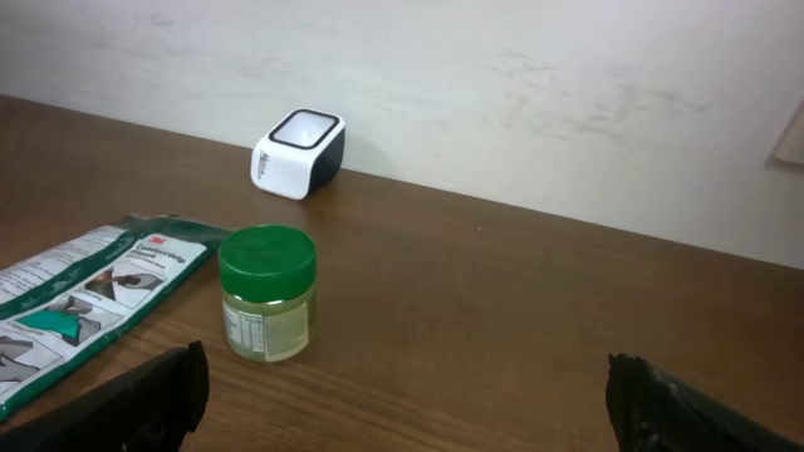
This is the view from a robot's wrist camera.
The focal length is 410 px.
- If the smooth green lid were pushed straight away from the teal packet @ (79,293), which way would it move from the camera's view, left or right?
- right
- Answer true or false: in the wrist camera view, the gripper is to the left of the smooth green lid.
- false
